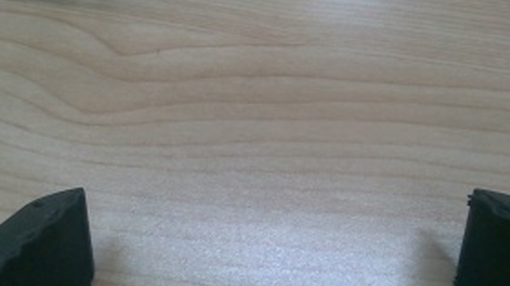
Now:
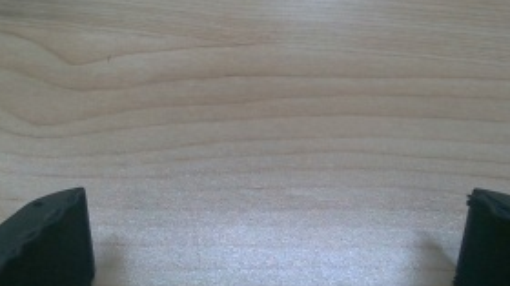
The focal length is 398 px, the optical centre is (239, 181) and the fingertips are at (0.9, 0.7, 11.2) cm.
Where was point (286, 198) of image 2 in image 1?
[331, 201]
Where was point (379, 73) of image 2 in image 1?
[428, 82]
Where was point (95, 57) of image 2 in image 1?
[144, 49]
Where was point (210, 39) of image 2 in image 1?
[259, 37]
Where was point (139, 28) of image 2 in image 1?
[188, 22]
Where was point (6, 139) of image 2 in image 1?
[55, 124]
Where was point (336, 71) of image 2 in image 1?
[384, 77]
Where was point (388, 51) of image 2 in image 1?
[438, 60]
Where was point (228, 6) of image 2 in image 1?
[278, 6]
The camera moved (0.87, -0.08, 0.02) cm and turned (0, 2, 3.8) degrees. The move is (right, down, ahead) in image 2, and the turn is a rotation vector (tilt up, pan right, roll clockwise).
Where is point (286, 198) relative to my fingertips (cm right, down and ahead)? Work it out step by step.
Same point in image 1: (331, 201)
Lens distortion: small
Corrected for the turn = (331, 201) rotated by (0, -2, -3.8) degrees = (318, 195)
Shift in x = 318 − 286 = 32 px
Pixels from centre = 318 − 239 = 79 px
Depth = (focal length × move right − pixels from centre × move ahead) / shift = (398 × 0.87 − 79 × 0.02) / 32 = (346.26 − 1.58) / 32 = 344.68 / 32 = 10.8 cm
Right of the camera = (x − centre x) × depth / focal length = (286 − 239) × 10.8 / 398 = 1.3 cm
Down from the camera = (y − centre y) × depth / focal length = (198 − 181) × 10.8 / 398 = 0.5 cm
Offset = (right, down, depth) − fingertips = (1.3, 0.5, 10.8) − (0.9, 0.7, 11.2) = (0.4, -0.2, -0.4) cm
Between the fingers? yes
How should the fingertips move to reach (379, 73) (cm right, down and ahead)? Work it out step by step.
Same point in image 1: (428, 82)
Lens distortion: small
Corrected for the turn = (428, 82) rotated by (0, -2, -3.8) degrees = (404, 72)
Shift in x = 404 − 379 = 25 px
Pixels from centre = 404 − 239 = 165 px
Depth = (focal length × move right − pixels from centre × move ahead) / shift = (398 × 0.87 − 165 × 0.02) / 25 = (346.26 − 3.3) / 25 = 342.96 / 25 = 13.7 cm
Right of the camera = (x − centre x) × depth / focal length = (379 − 239) × 13.7 / 398 = 4.8 cm
Down from the camera = (y − centre y) × depth / focal length = (73 − 181) × 13.7 / 398 = -3.7 cm
Offset = (right, down, depth) − fingertips = (4.8, -3.7, 13.7) − (0.9, 0.7, 11.2) = (3.9, -4.4, 2.5) cm
Between the fingers? no
